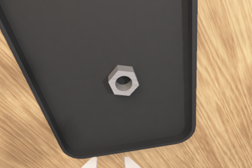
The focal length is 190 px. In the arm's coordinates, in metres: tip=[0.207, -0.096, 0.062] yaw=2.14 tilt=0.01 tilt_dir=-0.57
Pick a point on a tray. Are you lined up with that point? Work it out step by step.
Tray: pixel (88, 48)
Spot straight below the gripper: (110, 79)
Gap right in the image ≈ -0.026 m
Gap up in the image ≈ 0.032 m
Image right, in the arm's axes = (cos(yaw), sin(yaw)) = (cos(2.14), sin(2.14)) = (-0.539, 0.842)
Image up, in the arm's axes = (-sin(yaw), cos(yaw)) = (-0.842, -0.539)
Move = gap right · image right + gap up · image up = -0.026 · (-0.539, 0.842) + 0.032 · (-0.842, -0.539) = (-0.013, -0.039) m
New position = tip + move = (0.207, -0.096) + (-0.013, -0.039) = (0.194, -0.135) m
Distance to move = √((-0.013)² + (-0.039)²) = 0.041 m
Lined up (within 0.02 m)? 0.041 ≥ 0.02, so no
